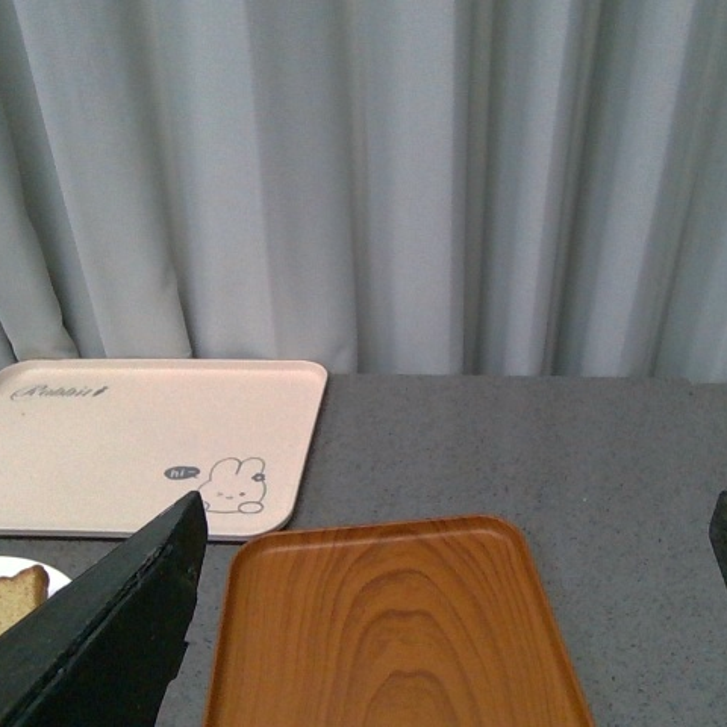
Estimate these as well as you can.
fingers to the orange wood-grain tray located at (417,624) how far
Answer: 13.1 inches
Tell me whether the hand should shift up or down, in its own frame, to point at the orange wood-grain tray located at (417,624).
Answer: down
